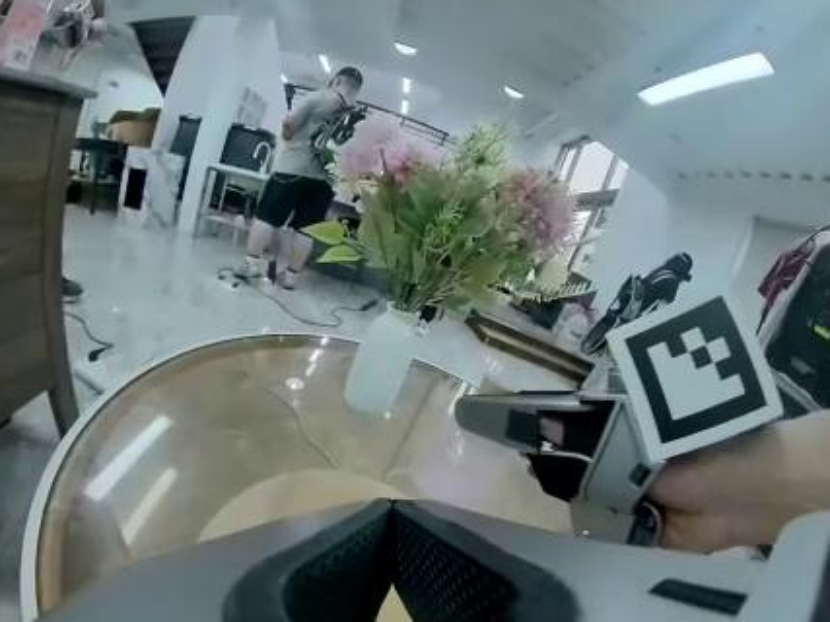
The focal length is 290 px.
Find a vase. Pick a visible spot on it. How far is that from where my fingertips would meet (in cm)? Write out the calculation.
Where the fingertips would meet: at (407, 491), depth ~ 11.0 cm
Vase: at (383, 356), depth ~ 30.1 cm
Forward = object depth - fingertip depth = 30.1 - 11.0 = 19.1 cm
Right of the fingertips ~ -1.2 cm
Down from the fingertips ~ -5.4 cm
Straight-line distance = sqrt(forward**2 + right**2 + down**2) = sqrt(19.1**2 + (-1.2)**2 + (-5.4)**2) = 19.9 cm
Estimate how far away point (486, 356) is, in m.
2.394
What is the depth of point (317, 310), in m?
1.878
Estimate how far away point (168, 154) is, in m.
2.129
